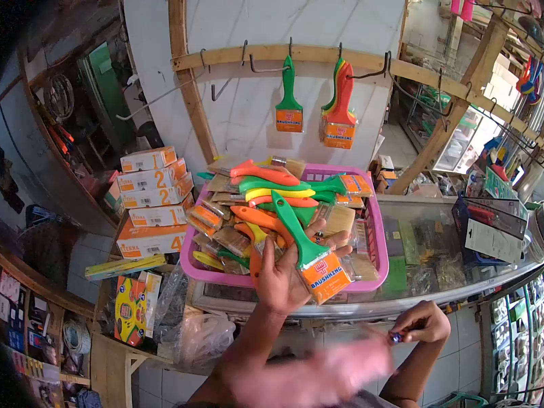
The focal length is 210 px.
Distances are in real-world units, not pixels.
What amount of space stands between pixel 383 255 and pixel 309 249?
6.64 inches

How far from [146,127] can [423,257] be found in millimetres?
1141

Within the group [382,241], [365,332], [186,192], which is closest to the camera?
[365,332]

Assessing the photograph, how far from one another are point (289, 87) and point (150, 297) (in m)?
0.664

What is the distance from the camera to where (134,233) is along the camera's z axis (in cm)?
55.6

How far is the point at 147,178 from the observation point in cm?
55.5

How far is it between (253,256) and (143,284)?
0.394 metres

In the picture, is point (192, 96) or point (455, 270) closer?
point (192, 96)

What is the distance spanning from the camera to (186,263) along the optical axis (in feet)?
1.250

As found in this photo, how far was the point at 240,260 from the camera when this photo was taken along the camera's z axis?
0.379m

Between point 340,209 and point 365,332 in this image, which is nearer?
point 365,332

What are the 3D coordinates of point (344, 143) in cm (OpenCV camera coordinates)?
(15.4, -13.2, 41.9)

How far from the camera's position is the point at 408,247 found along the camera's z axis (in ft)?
2.114

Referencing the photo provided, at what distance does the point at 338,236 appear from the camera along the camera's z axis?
1.030 feet

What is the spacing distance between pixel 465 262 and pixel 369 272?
456 mm

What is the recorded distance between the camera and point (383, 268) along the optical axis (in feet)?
1.121

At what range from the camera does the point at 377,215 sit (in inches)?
16.08

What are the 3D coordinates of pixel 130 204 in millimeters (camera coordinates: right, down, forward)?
(-472, -2, 578)

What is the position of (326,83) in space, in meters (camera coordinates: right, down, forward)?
(0.126, -0.296, 0.436)

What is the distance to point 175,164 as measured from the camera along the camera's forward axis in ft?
1.967

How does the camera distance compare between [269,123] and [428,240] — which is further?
[428,240]

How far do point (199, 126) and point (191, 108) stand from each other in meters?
0.064

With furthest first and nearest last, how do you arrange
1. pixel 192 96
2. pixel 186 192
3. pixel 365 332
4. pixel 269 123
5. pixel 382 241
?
1. pixel 186 192
2. pixel 269 123
3. pixel 192 96
4. pixel 382 241
5. pixel 365 332
